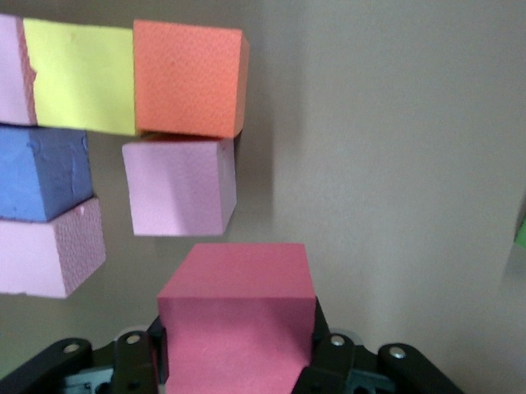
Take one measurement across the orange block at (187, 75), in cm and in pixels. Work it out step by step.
Actual size ~ 5.9 cm
Endpoints: (183, 133), (192, 25)
Apparent size = sqrt((192 - 183)**2 + (133 - 25)**2) = 108 px
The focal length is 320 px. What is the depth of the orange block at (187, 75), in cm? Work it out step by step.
Depth = focal length * actual size / apparent size = 320 * 5.9 / 108 = 17.5 cm
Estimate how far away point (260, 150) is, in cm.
25.2
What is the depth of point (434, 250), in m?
0.274
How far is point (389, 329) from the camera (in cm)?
30.2
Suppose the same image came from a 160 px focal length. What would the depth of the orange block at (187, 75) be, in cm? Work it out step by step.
Depth = focal length * actual size / apparent size = 160 * 5.9 / 108 = 8.7 cm
